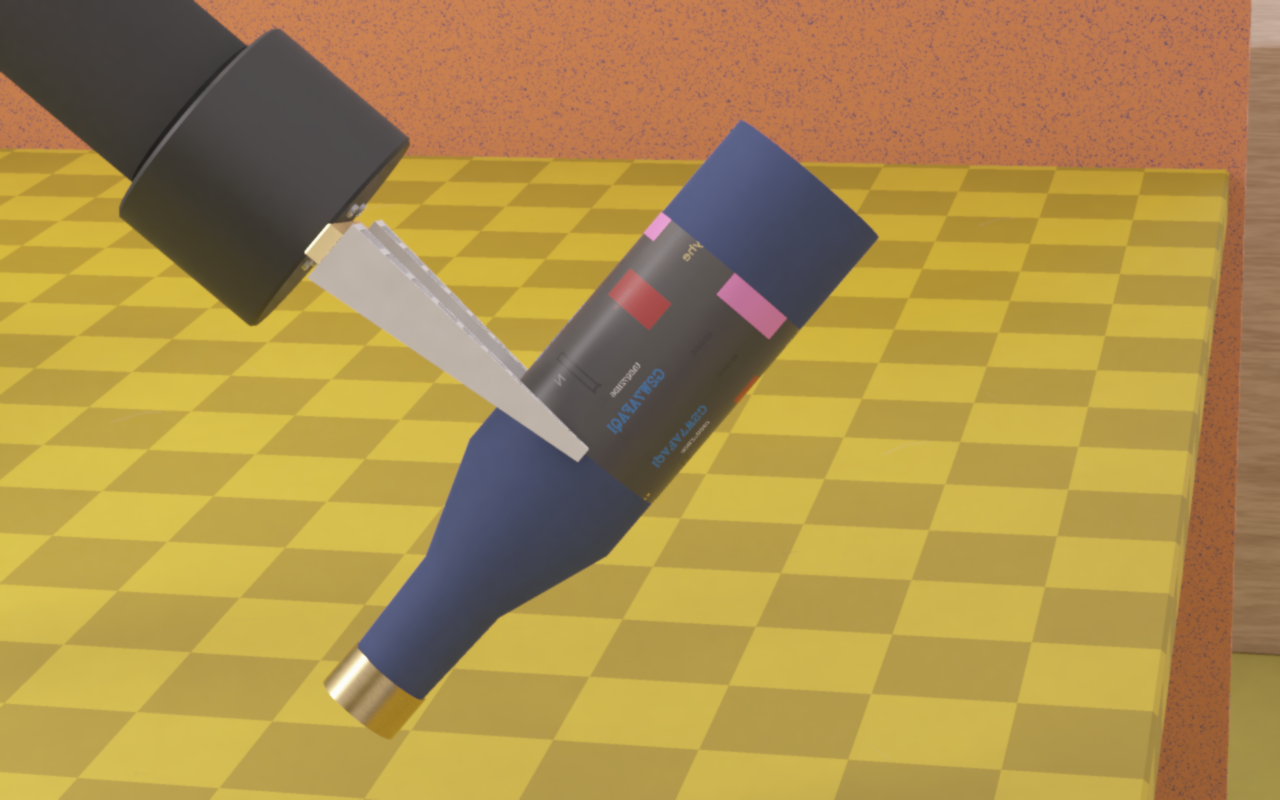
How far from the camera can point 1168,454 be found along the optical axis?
1.267 meters

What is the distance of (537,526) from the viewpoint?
2.938 ft

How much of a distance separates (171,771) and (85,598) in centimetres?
17.4

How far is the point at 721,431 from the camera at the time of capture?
4.334 ft

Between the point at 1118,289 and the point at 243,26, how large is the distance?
0.650 metres

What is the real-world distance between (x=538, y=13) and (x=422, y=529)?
2.140ft

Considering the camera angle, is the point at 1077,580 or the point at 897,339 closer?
the point at 1077,580

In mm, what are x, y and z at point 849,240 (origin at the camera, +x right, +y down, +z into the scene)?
(68, -51, 898)

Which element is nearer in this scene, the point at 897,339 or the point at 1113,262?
the point at 897,339

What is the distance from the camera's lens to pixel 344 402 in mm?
1384

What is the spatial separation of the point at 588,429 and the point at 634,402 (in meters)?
0.017

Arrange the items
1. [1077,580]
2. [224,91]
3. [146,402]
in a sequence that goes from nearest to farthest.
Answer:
[224,91], [1077,580], [146,402]

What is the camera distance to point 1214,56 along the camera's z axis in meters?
1.705

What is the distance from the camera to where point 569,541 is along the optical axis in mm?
899

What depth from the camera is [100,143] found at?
0.895 meters

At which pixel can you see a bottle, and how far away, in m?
(620, 403), 0.891 m

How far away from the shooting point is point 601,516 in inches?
35.42

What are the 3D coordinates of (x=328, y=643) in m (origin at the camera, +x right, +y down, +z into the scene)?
(-0.124, 0.097, 1.109)
